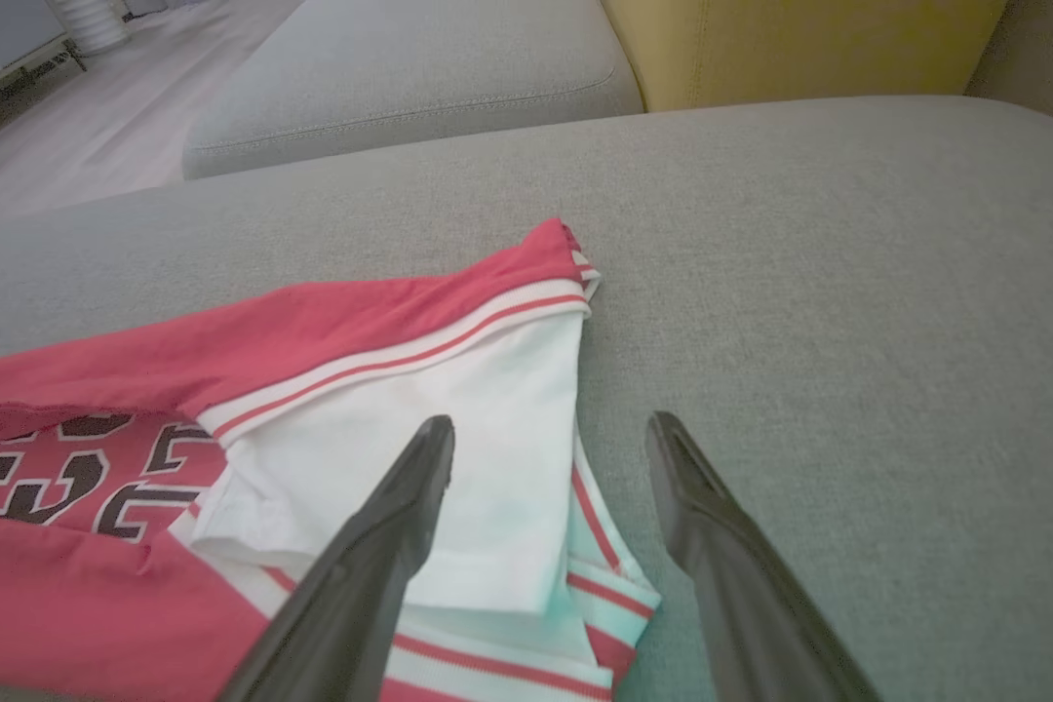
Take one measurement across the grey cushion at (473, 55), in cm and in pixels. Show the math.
Real size ≈ 49.7 cm
Endpoints: (218, 93), (614, 35)
Size in pixels = √((614 − 218)² + (93 − 35)²) = 400 px
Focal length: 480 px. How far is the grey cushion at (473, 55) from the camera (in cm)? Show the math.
Depth = focal length × real size ÷ size in pixels = 480 × 49.7 ÷ 400 = 59.6 cm
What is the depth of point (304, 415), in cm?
18.2
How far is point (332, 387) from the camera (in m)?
0.19
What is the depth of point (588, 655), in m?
0.14
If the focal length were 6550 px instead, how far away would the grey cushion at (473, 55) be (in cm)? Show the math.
Depth = focal length × real size ÷ size in pixels = 6550 × 49.7 ÷ 400 = 813.8 cm
